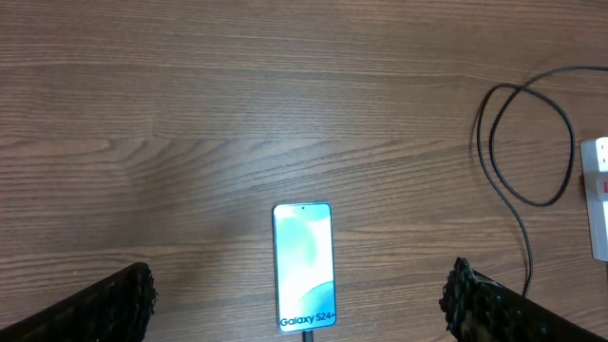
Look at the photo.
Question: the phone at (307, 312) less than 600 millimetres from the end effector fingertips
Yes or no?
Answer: yes

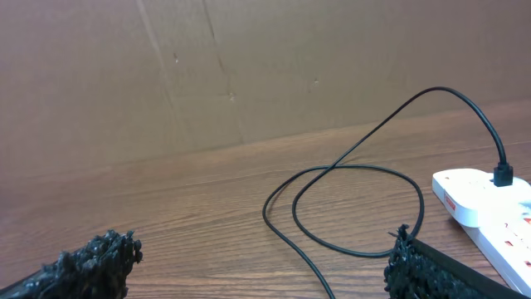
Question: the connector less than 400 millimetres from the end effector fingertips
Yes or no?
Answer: yes

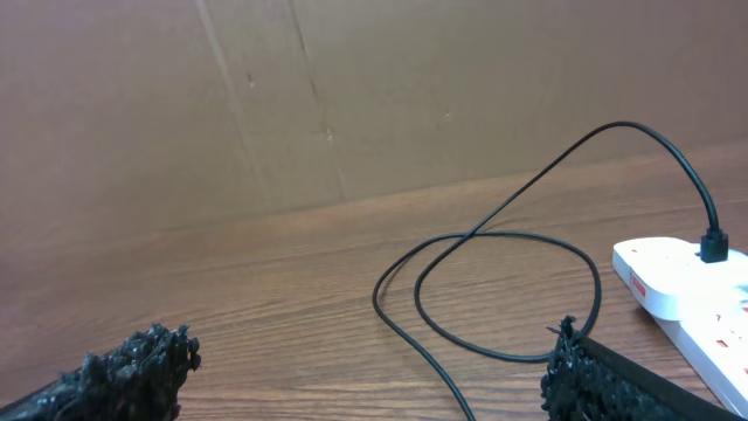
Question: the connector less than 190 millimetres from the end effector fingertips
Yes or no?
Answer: no

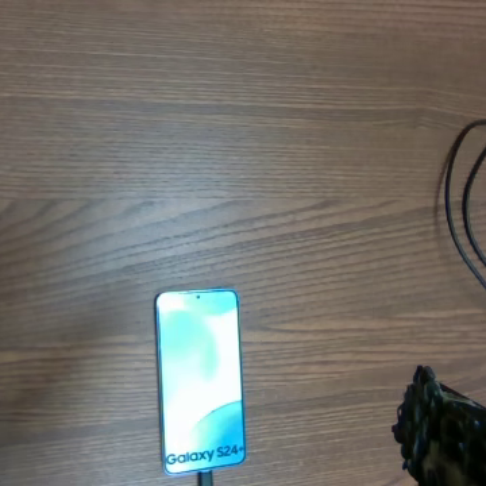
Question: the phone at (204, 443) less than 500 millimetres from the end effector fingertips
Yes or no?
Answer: yes

